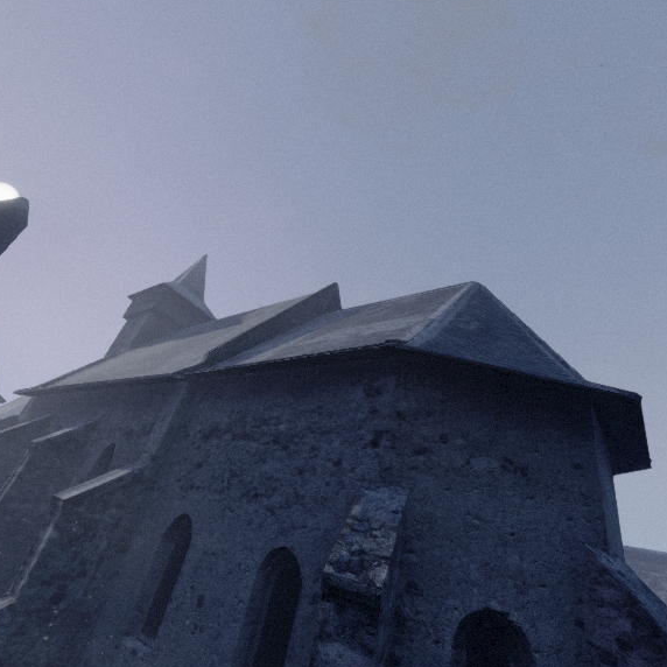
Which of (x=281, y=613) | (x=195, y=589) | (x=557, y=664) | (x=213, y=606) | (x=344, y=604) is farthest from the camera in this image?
(x=195, y=589)

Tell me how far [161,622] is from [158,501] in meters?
2.29

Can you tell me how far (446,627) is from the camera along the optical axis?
15.5ft

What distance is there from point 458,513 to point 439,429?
1.21 meters

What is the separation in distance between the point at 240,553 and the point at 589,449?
5.93 meters

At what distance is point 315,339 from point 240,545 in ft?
15.8

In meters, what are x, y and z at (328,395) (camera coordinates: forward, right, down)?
(7.03, -0.09, 1.18)

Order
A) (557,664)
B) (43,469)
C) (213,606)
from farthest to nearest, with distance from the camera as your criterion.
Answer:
(43,469) → (213,606) → (557,664)

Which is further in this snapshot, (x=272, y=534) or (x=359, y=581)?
(x=272, y=534)

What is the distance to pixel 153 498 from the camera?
8584 millimetres

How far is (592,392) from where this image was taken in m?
5.78

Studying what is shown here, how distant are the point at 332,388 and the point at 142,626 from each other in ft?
18.4

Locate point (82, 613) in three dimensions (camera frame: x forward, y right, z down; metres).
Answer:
(7.41, -4.87, 5.46)

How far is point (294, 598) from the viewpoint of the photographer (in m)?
5.57

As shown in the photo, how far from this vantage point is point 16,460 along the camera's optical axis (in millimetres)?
13584

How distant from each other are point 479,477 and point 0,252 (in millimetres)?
17030

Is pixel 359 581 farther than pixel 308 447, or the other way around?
pixel 308 447

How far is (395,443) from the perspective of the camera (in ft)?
19.0

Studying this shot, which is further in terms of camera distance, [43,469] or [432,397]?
[43,469]

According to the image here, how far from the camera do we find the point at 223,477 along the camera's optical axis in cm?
757

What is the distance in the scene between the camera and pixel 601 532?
5.32 metres

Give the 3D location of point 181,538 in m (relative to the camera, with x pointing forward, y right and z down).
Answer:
(7.66, -3.07, 4.15)

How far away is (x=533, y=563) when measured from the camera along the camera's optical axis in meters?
5.10
